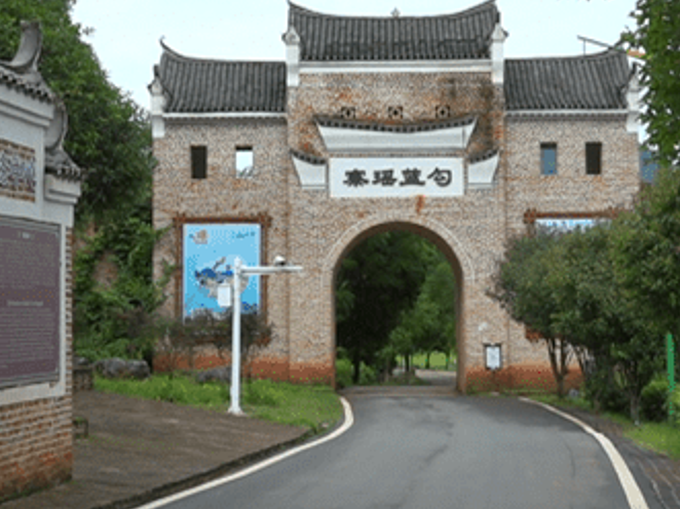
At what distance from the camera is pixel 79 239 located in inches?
1675

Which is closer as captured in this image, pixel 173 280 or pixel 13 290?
pixel 13 290

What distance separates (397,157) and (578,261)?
1378cm

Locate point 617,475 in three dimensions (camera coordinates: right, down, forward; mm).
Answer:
(3193, 2530, 15668)

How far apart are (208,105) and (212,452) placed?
2531 cm

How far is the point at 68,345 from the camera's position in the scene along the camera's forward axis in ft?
44.3

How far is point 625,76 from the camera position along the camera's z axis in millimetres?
41833

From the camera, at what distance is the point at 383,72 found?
4111 cm

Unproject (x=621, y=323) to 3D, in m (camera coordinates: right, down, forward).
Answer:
(5.22, 1.27, 25.09)

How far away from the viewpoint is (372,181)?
40.3 m

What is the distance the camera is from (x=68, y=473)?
13.1m

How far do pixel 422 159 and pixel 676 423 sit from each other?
16785 mm

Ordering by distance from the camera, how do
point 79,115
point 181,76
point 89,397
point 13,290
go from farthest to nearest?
1. point 181,76
2. point 79,115
3. point 89,397
4. point 13,290

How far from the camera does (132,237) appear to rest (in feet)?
136

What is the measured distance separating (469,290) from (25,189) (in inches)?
1141

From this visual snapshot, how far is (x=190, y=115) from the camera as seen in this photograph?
135 feet

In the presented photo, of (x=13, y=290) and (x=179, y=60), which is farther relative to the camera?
(x=179, y=60)

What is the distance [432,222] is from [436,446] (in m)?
20.5

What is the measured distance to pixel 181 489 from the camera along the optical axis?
13.9 metres

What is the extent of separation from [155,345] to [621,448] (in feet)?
71.4

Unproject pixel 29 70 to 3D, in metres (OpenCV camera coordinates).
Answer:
(-2.80, -1.66, 12.28)

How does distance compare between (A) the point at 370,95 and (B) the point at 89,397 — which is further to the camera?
(A) the point at 370,95

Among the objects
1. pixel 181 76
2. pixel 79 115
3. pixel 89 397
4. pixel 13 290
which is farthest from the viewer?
pixel 181 76
